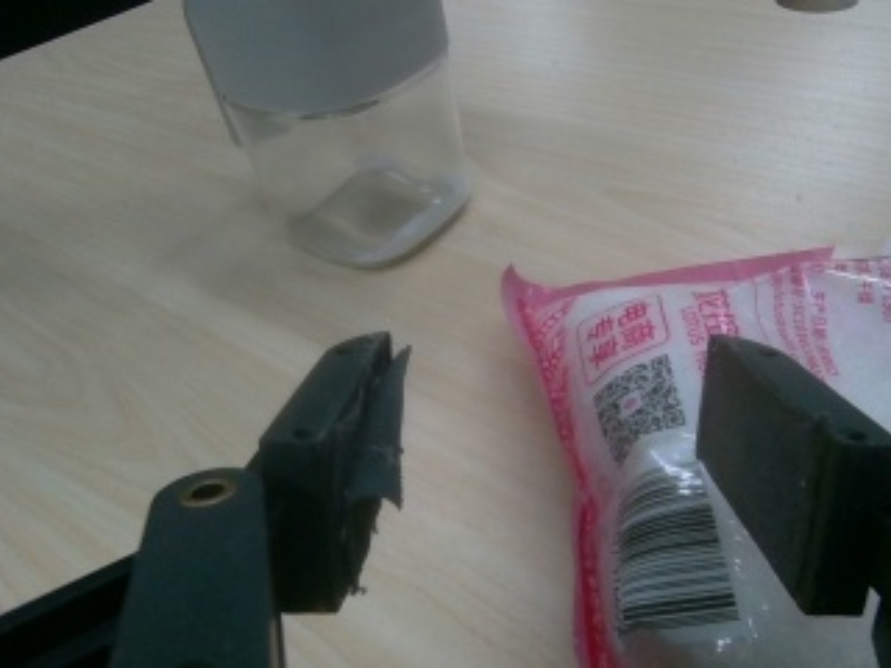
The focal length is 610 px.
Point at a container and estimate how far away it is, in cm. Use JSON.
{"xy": [327, 68], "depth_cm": 18.4}
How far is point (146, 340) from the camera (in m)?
0.23
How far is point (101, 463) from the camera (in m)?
0.19
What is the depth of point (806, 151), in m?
0.27
